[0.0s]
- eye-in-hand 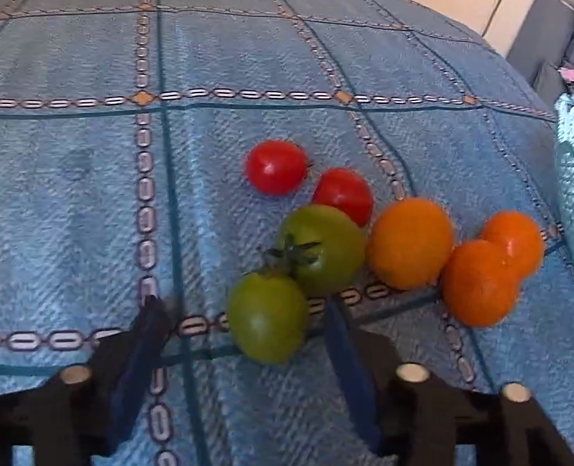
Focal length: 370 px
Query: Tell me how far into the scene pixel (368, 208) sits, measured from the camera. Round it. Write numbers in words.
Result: sixteen centimetres
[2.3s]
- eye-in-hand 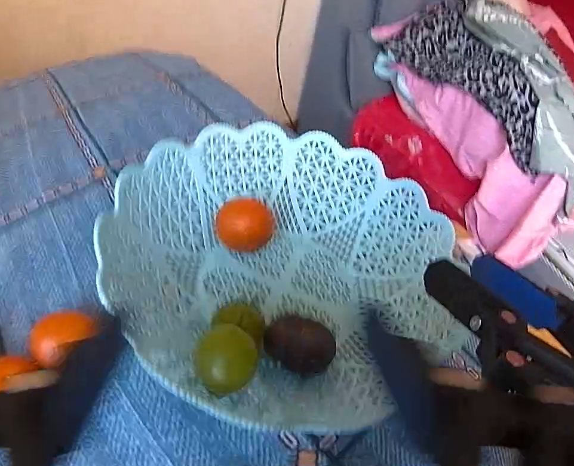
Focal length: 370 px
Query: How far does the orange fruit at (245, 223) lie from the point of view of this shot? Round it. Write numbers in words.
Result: twenty-three centimetres
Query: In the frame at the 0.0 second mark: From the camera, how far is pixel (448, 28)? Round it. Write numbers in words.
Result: thirty-nine centimetres
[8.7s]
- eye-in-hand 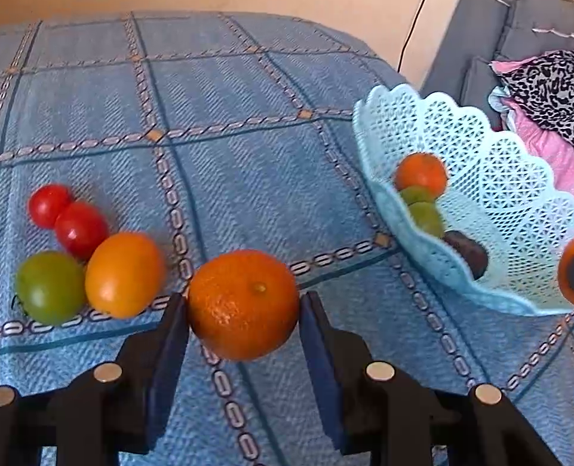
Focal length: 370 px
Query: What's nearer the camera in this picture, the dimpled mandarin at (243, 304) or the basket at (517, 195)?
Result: the dimpled mandarin
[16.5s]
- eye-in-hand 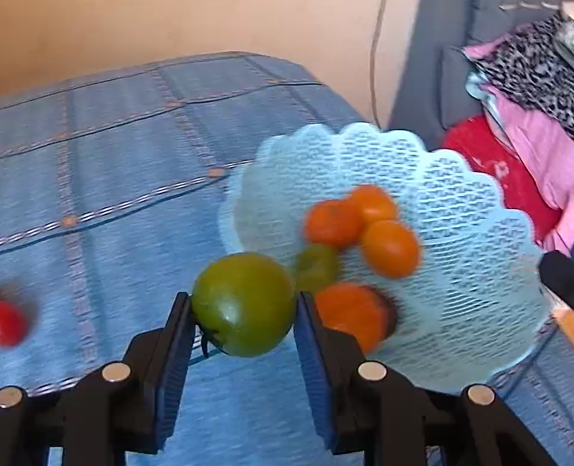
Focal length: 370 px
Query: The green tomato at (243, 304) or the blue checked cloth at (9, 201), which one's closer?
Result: the green tomato
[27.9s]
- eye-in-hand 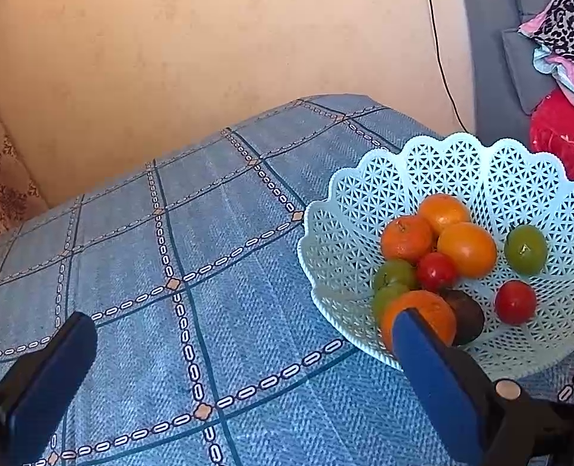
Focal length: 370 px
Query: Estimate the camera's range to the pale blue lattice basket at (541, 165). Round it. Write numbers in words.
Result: twenty-four centimetres
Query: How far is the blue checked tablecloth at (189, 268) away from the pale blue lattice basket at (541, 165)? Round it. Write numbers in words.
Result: thirty-one centimetres
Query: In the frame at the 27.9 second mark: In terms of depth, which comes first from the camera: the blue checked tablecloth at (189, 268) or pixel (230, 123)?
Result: the blue checked tablecloth at (189, 268)
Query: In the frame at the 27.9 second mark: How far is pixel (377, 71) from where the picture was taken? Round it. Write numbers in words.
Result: one hundred twenty centimetres
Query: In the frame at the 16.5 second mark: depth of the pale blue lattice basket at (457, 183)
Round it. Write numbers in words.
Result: twenty-eight centimetres
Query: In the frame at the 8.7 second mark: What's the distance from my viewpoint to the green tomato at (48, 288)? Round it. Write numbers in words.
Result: thirteen centimetres
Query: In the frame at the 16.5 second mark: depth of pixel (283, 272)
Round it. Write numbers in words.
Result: twelve centimetres
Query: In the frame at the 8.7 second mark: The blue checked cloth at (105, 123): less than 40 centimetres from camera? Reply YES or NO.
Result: YES
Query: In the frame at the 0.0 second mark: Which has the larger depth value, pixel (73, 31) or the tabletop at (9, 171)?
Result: pixel (73, 31)
